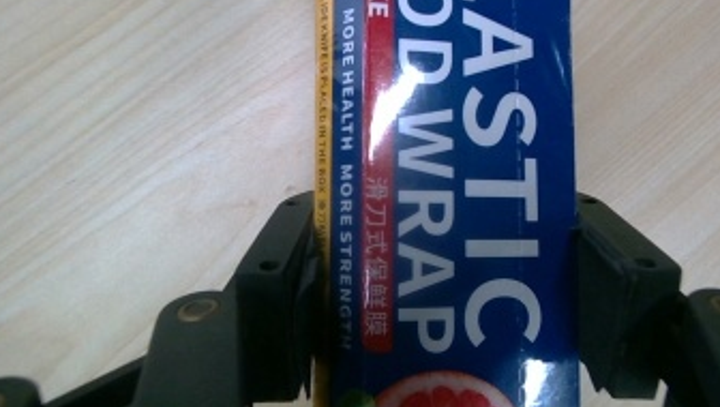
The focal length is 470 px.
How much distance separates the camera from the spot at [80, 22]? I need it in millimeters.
167 mm
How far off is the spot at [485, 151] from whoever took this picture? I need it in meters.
0.074 m
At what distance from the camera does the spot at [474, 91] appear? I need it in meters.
0.074 m
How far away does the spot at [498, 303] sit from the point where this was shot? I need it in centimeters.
7.4 cm
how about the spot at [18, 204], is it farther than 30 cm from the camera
No
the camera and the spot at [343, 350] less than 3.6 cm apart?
No
